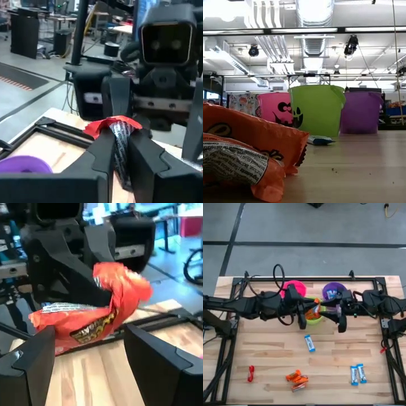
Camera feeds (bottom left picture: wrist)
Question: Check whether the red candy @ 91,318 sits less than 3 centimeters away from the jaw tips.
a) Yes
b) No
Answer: a) Yes

